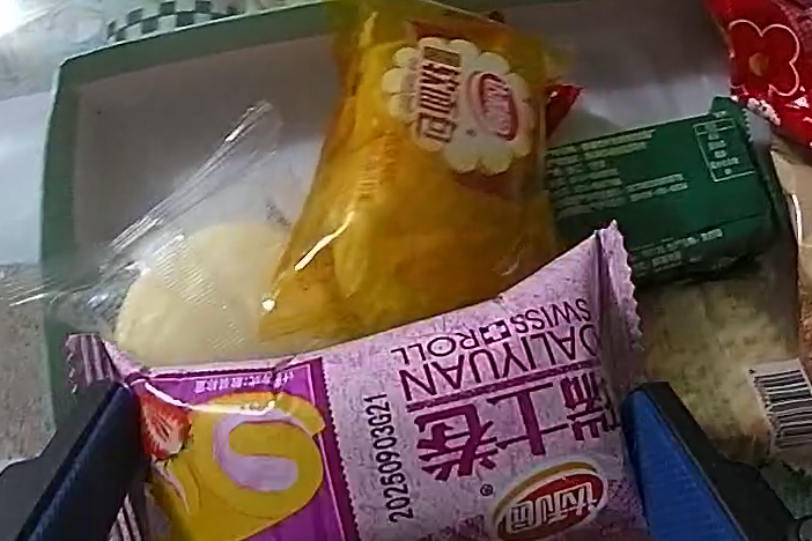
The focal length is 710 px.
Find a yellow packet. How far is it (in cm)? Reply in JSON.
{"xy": [435, 158], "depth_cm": 14.1}
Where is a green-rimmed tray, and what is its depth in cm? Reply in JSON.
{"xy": [53, 216], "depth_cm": 18.1}
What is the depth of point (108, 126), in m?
0.207
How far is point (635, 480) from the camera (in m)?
0.101
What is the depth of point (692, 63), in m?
0.227
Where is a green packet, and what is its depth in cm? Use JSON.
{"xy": [655, 182], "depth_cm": 18.3}
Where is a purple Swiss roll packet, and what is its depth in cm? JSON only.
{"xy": [377, 447], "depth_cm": 9.8}
